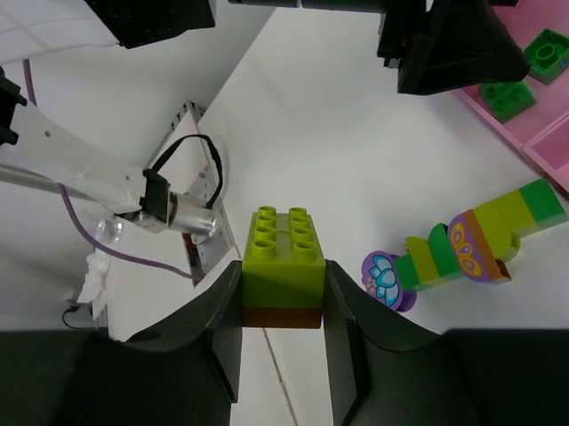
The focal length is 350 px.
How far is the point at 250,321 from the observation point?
0.449 feet

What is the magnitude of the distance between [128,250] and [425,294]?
0.771m

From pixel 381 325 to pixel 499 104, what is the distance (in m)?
0.318

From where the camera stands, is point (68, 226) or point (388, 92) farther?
point (68, 226)

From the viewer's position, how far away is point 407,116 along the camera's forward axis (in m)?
0.404

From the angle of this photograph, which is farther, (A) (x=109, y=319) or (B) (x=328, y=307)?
(A) (x=109, y=319)

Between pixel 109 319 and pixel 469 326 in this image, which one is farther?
pixel 109 319

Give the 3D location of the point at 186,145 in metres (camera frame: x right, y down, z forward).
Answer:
(-0.232, -0.160, 0.773)

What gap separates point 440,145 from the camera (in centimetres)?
36.8

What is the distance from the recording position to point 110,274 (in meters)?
0.946

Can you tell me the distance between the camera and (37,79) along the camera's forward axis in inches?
27.36

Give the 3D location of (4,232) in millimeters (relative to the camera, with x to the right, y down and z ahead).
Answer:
(-800, 44, 966)

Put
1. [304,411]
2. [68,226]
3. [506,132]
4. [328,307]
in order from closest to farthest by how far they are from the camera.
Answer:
[328,307] → [506,132] → [304,411] → [68,226]

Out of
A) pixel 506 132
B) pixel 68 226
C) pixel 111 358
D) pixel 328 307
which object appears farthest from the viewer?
pixel 68 226

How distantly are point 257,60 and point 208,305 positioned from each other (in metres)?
0.650

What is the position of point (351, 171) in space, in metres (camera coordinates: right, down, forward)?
(0.077, -0.058, 0.445)

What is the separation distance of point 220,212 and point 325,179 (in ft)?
0.766

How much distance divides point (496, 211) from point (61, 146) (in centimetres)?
45.7

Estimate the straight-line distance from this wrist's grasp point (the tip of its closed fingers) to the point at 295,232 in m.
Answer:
0.016

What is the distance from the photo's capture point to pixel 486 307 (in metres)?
0.307

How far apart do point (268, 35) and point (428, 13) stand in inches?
20.61

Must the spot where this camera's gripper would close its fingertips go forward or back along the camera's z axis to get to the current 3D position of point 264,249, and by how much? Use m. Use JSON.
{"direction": "back", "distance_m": 0.018}

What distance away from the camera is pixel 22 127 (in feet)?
1.175

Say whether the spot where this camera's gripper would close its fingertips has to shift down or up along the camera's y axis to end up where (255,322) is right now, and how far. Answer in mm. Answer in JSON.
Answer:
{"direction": "down", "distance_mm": 20}

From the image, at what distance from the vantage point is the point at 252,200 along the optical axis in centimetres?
57.8

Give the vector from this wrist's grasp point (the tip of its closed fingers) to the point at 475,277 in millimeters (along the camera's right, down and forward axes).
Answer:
(157, 29, 143)

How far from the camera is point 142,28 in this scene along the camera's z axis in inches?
8.89
